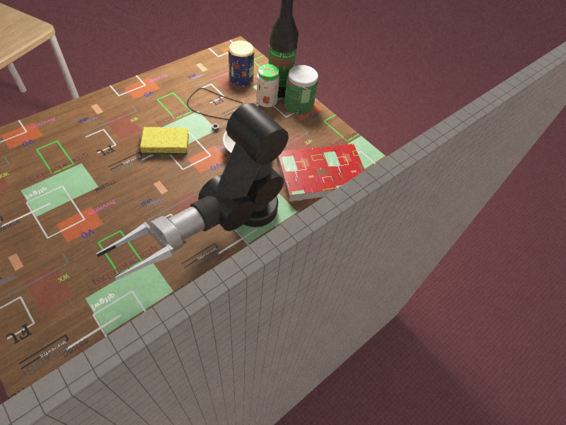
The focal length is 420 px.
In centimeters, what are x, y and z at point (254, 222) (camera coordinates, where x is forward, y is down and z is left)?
(95.3, 2.2, 6.5)

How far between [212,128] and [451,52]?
1992 mm

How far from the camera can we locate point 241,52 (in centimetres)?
117.5

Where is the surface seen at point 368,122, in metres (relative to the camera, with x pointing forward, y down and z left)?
(2.116, -0.452, -0.431)

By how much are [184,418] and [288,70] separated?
953 mm

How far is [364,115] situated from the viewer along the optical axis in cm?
214.4

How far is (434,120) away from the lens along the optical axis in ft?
7.119

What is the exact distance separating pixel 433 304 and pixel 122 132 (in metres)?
1.223

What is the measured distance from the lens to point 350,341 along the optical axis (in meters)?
1.095

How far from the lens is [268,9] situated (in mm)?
2650

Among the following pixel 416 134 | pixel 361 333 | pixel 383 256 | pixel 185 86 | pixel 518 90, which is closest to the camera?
pixel 518 90

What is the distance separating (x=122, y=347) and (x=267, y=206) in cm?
71.5

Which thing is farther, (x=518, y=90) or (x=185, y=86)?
(x=185, y=86)

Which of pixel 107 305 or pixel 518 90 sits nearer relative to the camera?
pixel 518 90

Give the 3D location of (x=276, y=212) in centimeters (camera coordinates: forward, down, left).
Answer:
(99.2, -0.1, 1.4)

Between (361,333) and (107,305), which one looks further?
(361,333)

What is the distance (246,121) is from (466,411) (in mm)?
1202

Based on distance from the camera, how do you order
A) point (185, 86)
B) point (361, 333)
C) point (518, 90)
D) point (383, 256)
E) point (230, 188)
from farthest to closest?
1. point (185, 86)
2. point (361, 333)
3. point (230, 188)
4. point (383, 256)
5. point (518, 90)

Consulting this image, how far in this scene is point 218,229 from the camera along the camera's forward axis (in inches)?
37.90

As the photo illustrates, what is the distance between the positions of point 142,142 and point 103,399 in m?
0.871

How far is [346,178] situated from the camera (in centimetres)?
104.7

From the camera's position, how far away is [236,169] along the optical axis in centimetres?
80.9

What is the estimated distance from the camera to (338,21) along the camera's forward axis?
8.649 ft
